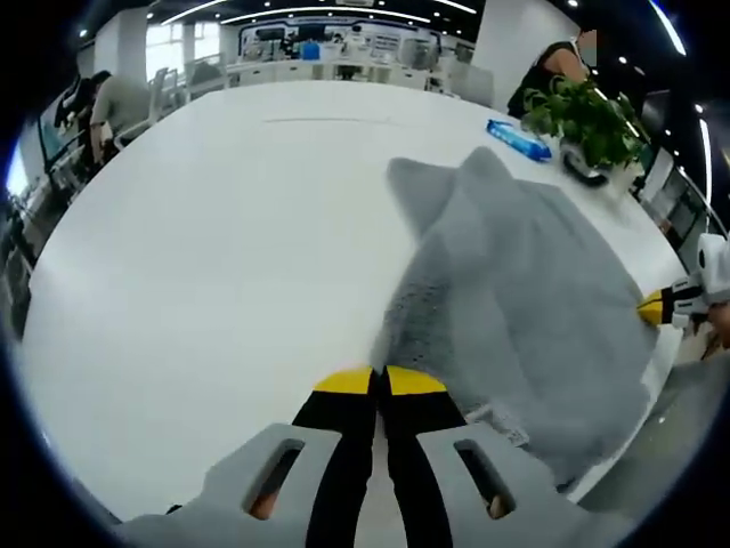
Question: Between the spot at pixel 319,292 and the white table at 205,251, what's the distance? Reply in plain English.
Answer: Just about 104mm.

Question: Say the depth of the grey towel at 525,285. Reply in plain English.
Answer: It's roughly 159mm from the lens.

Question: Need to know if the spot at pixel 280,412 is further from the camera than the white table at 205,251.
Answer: no

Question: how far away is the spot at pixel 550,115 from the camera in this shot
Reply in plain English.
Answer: I'd say 419mm.

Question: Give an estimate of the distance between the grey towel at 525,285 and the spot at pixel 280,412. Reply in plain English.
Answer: It's about 183mm.

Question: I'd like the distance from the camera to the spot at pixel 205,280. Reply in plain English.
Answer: Roughly 143mm.

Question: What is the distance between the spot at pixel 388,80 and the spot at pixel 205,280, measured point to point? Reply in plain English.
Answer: It's about 2742mm.

